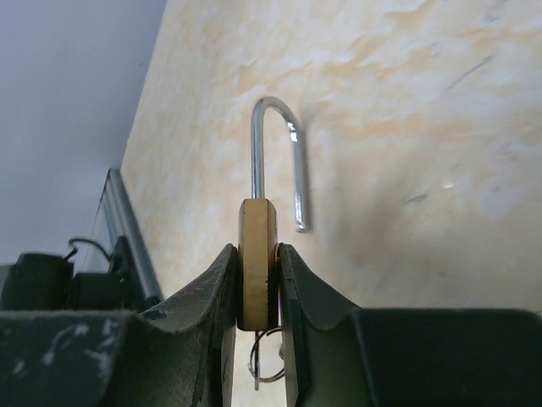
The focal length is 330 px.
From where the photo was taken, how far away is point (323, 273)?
0.184 meters

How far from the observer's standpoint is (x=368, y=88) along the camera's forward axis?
176 mm

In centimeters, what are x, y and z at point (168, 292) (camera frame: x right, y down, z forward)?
(-10.8, 9.2, 35.2)

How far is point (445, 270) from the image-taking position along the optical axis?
133 millimetres

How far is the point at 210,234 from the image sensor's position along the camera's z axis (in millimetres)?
294

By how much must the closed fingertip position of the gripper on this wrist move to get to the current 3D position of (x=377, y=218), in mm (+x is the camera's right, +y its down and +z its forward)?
(56, -14, 13)

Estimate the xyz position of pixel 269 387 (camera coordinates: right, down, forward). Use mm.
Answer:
(-1, 114, 208)

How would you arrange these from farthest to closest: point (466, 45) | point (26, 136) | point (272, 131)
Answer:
1. point (26, 136)
2. point (272, 131)
3. point (466, 45)

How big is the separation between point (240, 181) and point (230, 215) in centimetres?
3.0

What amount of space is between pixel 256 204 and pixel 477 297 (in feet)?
0.294

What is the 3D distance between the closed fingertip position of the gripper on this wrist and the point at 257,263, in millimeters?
36

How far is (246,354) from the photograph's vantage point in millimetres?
231

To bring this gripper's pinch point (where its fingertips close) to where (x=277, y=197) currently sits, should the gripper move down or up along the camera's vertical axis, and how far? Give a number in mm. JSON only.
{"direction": "up", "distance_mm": 26}

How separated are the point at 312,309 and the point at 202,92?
316 mm

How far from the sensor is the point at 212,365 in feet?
0.258

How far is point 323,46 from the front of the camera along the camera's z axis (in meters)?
0.209

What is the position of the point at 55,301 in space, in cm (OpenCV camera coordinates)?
(-23.4, 10.3, 35.6)

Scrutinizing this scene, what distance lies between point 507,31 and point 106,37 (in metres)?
0.586

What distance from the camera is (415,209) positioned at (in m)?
0.147

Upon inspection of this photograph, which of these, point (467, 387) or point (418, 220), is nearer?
point (467, 387)

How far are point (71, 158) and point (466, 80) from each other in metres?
0.655

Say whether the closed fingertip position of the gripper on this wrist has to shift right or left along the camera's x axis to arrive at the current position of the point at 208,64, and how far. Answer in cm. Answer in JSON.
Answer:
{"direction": "left", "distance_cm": 6.1}

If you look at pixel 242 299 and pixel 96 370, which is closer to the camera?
pixel 96 370

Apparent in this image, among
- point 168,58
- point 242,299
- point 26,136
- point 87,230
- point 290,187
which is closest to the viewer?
point 242,299

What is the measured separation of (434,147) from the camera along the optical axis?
14.3 cm

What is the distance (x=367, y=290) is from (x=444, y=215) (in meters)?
0.051

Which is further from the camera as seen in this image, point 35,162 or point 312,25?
point 35,162
